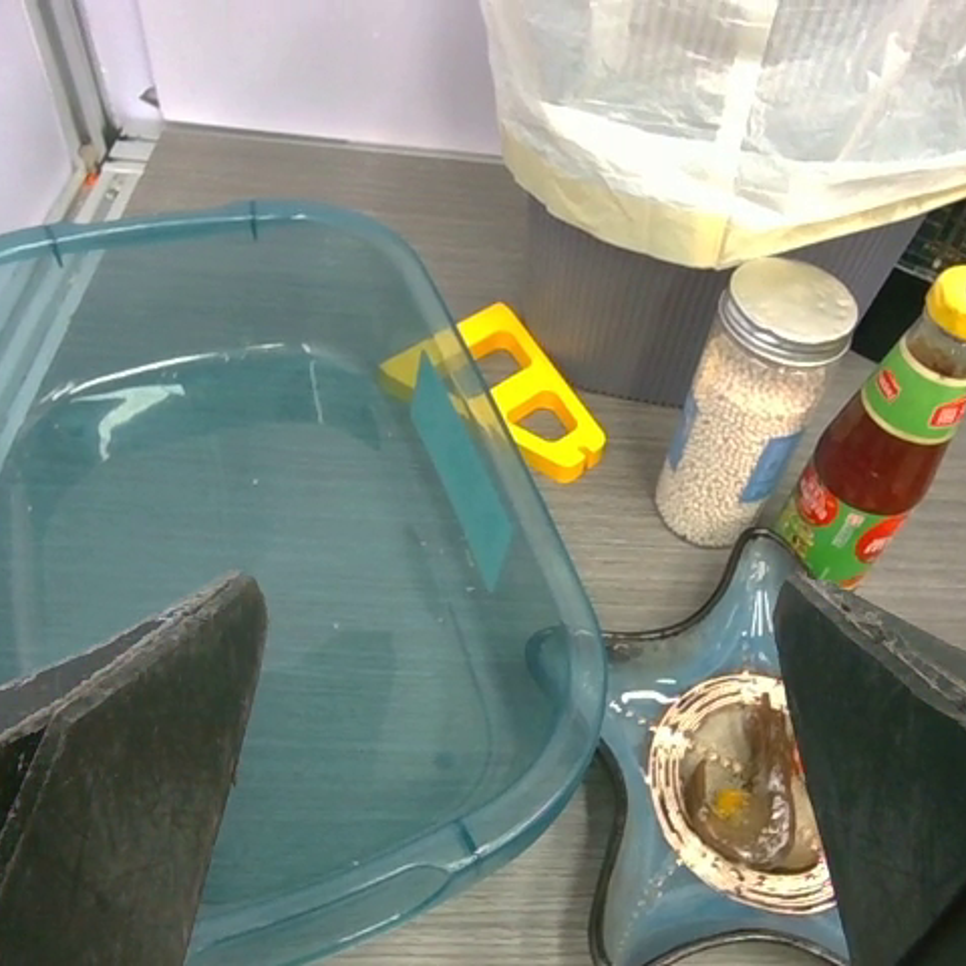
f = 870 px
When the blue star-shaped dish @ [689, 900] is dragged toward the photo's centre, which side of it leads, right or left?
[1] left
[2] right
1
Suppose the blue star-shaped dish @ [689, 900] moved straight down the image without any sideways drift. Would it end up in the left half of the frame?
[1] yes
[2] no
2
